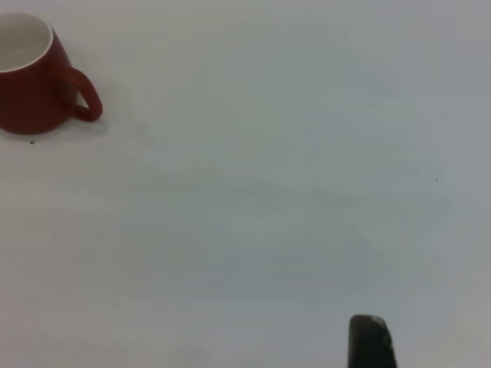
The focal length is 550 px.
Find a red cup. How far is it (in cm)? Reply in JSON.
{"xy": [37, 85], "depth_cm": 49.3}
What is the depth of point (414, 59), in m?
0.65
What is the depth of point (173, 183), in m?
0.54
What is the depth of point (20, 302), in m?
0.47
